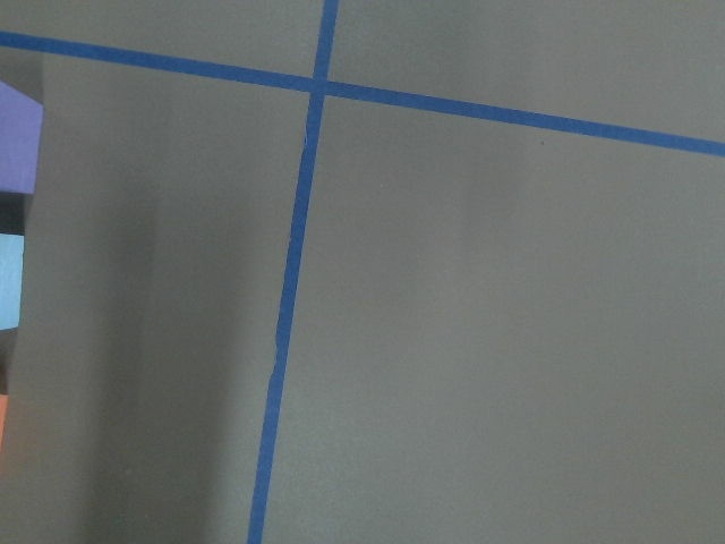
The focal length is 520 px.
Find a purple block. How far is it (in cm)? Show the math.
Position in the image: (20, 113)
Edges: (21, 94), (21, 192)
Apparent span = 192 - 94 = 98 px
True span ≈ 6.2 cm
Depth = focal length × true span / apparent span = 520 × 6.2 / 98 = 32.9 cm
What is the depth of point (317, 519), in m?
0.370
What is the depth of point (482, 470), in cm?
37.7
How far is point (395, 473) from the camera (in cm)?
37.3
